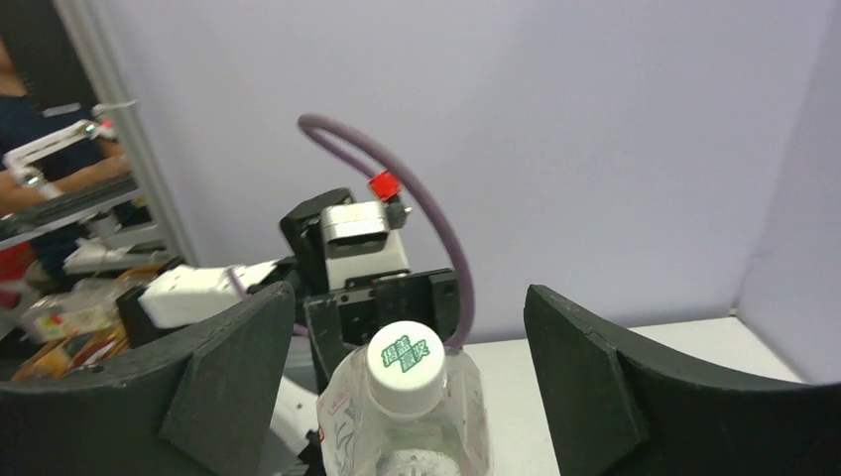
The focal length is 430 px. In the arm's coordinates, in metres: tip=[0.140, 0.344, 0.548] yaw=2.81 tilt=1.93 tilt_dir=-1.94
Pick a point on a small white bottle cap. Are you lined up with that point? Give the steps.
Small white bottle cap: pixel (407, 374)
Where the gripper would land, going straight down: (414, 342)
Offset right in the image ≈ -0.003 m
Offset up in the image ≈ -0.010 m
Image right, in the arm's axes = (cos(yaw), sin(yaw)) = (cos(2.81), sin(2.81)) = (-0.946, 0.326)
Image up, in the arm's axes = (-sin(yaw), cos(yaw)) = (-0.326, -0.946)
Move = offset right × image right + offset up × image up = -0.003 × (-0.946, 0.326) + (-0.010) × (-0.326, -0.946) = (0.006, 0.008) m
Goal = tip + move = (0.140, 0.344) + (0.006, 0.008) = (0.146, 0.352) m
Distance to move = √(0.006² + 0.008²) = 0.010 m
Lined up (within 0.02 m)? 0.010 < 0.02, so yes
